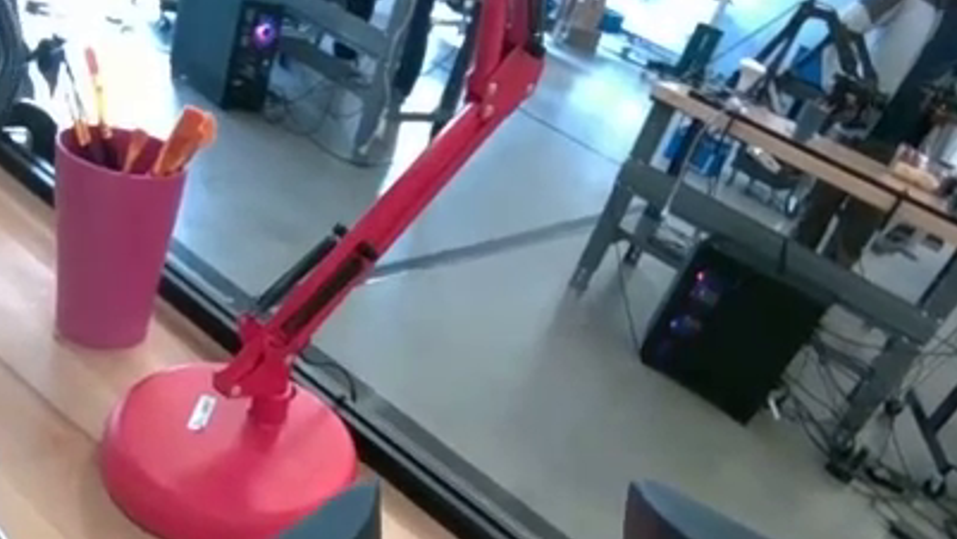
Question: If this image is rotated 90 degrees clockwise, would the red cup end up above or below the gripper?
(1) below
(2) above
Answer: (2) above

Question: If the robot kept only the right half of the image, would the red cup still be visible?
(1) yes
(2) no
Answer: (2) no

